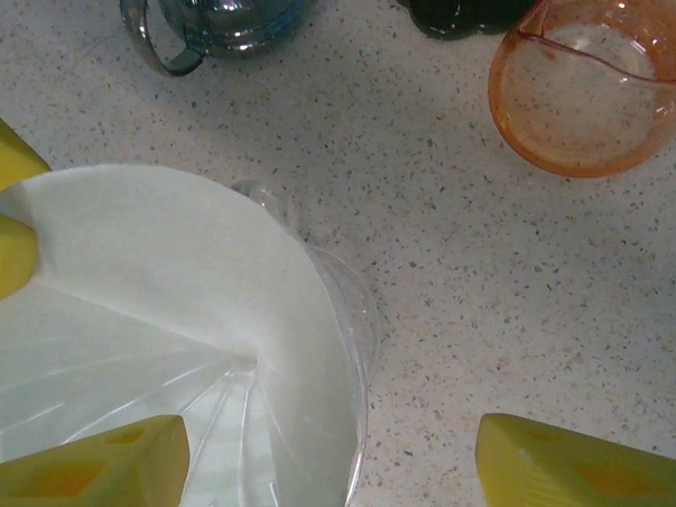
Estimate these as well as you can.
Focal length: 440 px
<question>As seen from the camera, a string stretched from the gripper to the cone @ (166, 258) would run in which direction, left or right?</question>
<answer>Left.</answer>
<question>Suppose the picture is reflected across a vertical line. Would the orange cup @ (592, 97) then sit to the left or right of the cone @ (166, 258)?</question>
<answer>Left.</answer>
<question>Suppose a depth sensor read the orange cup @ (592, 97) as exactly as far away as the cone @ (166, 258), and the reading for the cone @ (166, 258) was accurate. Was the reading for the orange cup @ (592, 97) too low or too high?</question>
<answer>Too low.</answer>
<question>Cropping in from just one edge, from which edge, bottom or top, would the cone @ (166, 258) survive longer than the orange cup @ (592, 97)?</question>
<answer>Top.</answer>
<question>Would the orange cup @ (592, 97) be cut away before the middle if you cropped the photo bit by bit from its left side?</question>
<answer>No.</answer>
